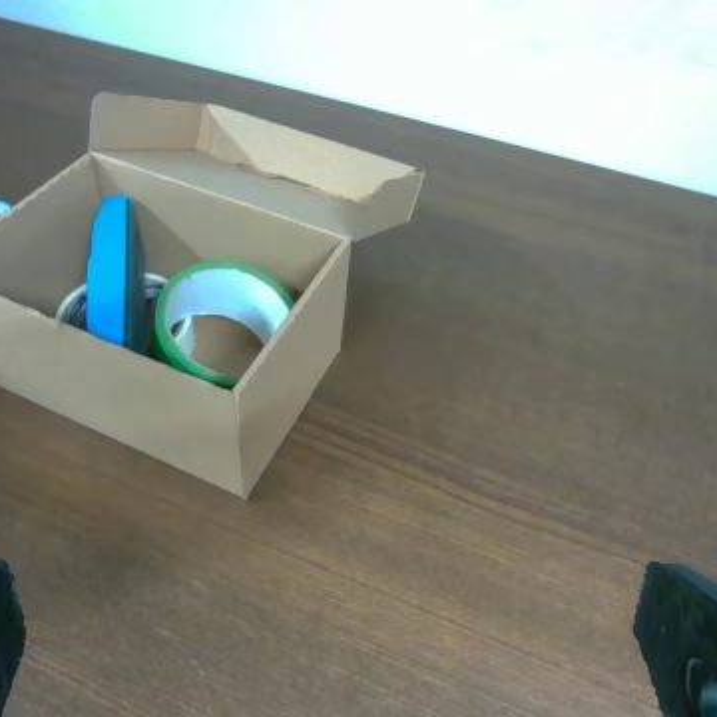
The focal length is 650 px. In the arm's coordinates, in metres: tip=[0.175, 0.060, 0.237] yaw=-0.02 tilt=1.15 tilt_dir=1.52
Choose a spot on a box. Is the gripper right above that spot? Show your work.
Box: at (257, 196)
Going straight down, the gripper lands: below the image
Error right in the image ~ -0.045 m
Error up in the image ~ 0.330 m
Image right, in the arm's axes = (cos(yaw), sin(yaw)) = (cos(-0.02), sin(-0.02)) = (1.000, -0.020)
Image up, in the arm's axes = (-sin(yaw), cos(yaw)) = (0.020, 1.000)
Move = error right * image right + error up * image up = -0.045 * (1.000, -0.020) + 0.330 * (0.020, 1.000) = (-0.038, 0.331) m
New position = tip + move = (0.175, 0.060) + (-0.038, 0.331) = (0.137, 0.391) m
Distance to move = sqrt((-0.038)**2 + 0.331**2) = 0.333 m
Lined up (within 0.02 m)? 0.333 >= 0.02, so no
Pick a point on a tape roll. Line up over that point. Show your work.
Tape roll: at (228, 289)
Going straight down, the gripper lands: below the image
Error right in the image ~ -0.059 m
Error up in the image ~ 0.272 m
Image right, in the arm's axes = (cos(yaw), sin(yaw)) = (cos(-0.02), sin(-0.02)) = (1.000, -0.020)
Image up, in the arm's axes = (-sin(yaw), cos(yaw)) = (0.020, 1.000)
Move = error right * image right + error up * image up = -0.059 * (1.000, -0.020) + 0.272 * (0.020, 1.000) = (-0.054, 0.273) m
New position = tip + move = (0.175, 0.060) + (-0.054, 0.273) = (0.121, 0.333) m
Distance to move = sqrt((-0.054)**2 + 0.273**2) = 0.278 m
Lined up before moving (within 0.02 m)? 0.278 >= 0.02, so no
